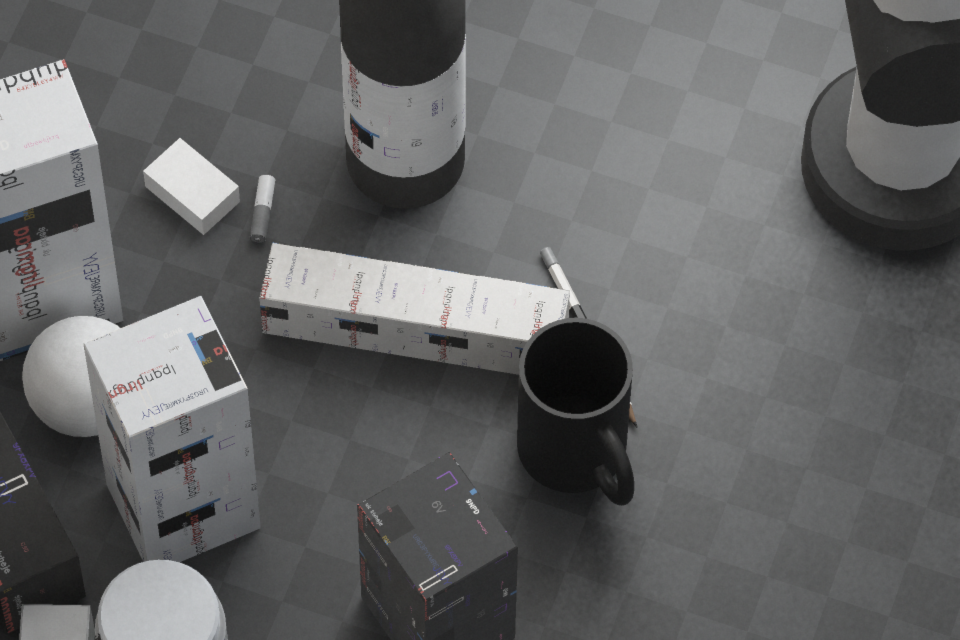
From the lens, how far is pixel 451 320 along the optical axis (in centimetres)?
260.9

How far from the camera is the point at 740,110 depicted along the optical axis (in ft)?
8.973

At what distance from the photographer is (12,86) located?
248.5 cm

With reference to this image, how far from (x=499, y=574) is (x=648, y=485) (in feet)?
0.587

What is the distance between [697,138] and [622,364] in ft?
0.752

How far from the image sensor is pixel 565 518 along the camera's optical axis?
2.599 meters

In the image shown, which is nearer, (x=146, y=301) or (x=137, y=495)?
(x=137, y=495)

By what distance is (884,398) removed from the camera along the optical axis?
8.656ft

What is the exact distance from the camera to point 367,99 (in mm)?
2594

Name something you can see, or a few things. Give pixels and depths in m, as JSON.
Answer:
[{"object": "mug", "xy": [576, 409], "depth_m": 2.629}, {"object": "box", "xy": [174, 433], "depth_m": 2.435}]

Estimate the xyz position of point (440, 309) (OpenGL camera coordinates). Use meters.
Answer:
(-0.024, 0.006, -2.612)

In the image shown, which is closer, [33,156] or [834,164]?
[33,156]

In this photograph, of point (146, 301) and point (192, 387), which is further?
point (146, 301)

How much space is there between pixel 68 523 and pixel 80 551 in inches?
0.80

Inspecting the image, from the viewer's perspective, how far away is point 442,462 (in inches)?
97.25

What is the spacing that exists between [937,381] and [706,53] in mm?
275

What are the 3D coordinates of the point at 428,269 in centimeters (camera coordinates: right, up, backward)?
(-3.2, 3.1, -262.5)

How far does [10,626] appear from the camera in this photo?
255.3 cm
